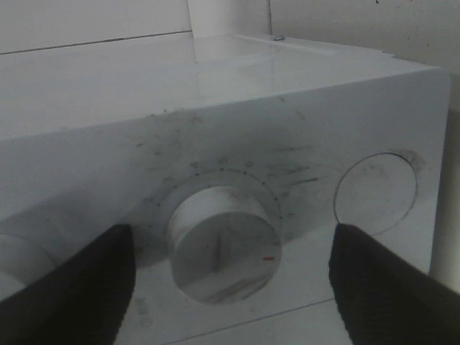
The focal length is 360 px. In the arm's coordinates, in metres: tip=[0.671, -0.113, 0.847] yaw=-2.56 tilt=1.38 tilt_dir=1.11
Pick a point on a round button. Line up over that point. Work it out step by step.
Round button: pixel (224, 241)
Where the gripper would land: (230, 251)
Offset right in the image ≈ 0.000 m
Offset up in the image ≈ 0.009 m
Image right, in the arm's axes = (cos(yaw), sin(yaw)) = (cos(-2.56), sin(-2.56)) = (-0.836, -0.549)
Image up, in the arm's axes = (-sin(yaw), cos(yaw)) = (0.549, -0.836)
Move = offset right · image right + offset up · image up = 0.000 · (-0.836, -0.549) + 0.009 · (0.549, -0.836) = (0.005, -0.008) m
Target = tip + move = (0.671, -0.113) + (0.005, -0.008) = (0.676, -0.121) m
Length of the move = √(0.005² + (-0.008)²) = 0.009 m
Lined up already (within 0.02 m)? 0.009 < 0.02, so yes
